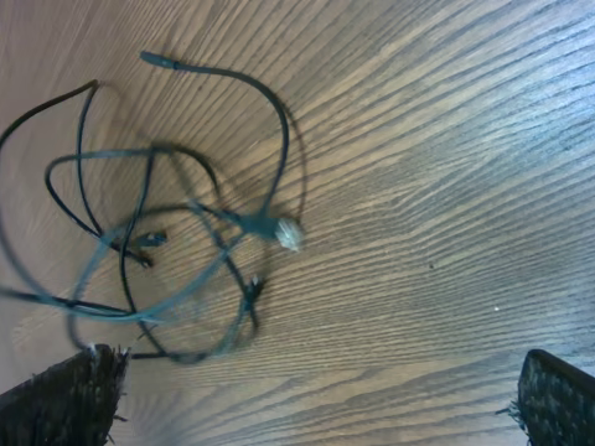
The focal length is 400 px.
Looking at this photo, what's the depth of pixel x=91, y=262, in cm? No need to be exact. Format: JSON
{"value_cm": 51}
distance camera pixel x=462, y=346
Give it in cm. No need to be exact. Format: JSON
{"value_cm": 20}
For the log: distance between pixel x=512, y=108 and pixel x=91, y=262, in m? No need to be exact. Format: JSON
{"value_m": 0.50}
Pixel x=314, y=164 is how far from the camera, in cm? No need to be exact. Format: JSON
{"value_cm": 25}
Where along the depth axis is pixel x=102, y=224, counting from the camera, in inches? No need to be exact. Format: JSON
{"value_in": 18}
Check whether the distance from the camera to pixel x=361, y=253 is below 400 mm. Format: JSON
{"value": true}
